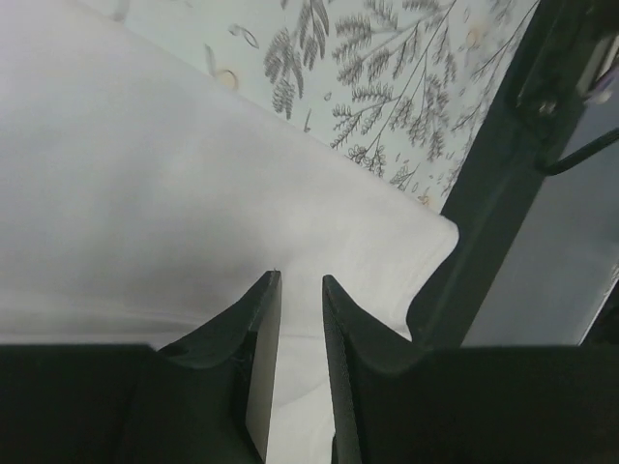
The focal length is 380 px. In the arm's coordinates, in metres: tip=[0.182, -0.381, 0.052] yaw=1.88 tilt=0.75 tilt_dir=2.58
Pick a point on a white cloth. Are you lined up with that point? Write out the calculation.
White cloth: at (153, 190)
Where the gripper would land if it went straight down: (254, 248)
Gap right in the picture: about -0.041 m
Gap up in the picture: about 0.036 m
Picture right, in the arm's axes = (cos(yaw), sin(yaw)) = (cos(1.88), sin(1.88)) = (-0.304, 0.953)
Picture up, in the arm's axes = (-sin(yaw), cos(yaw)) = (-0.953, -0.304)
Move = gap right * picture right + gap up * picture up = -0.041 * (-0.304, 0.953) + 0.036 * (-0.953, -0.304) = (-0.022, -0.050) m
Target = tip + move = (0.182, -0.381) + (-0.022, -0.050) = (0.160, -0.431) m
Distance to move = sqrt((-0.022)^2 + (-0.050)^2) = 0.055 m
Lined up (within 0.02 m)? 0.055 >= 0.02, so no
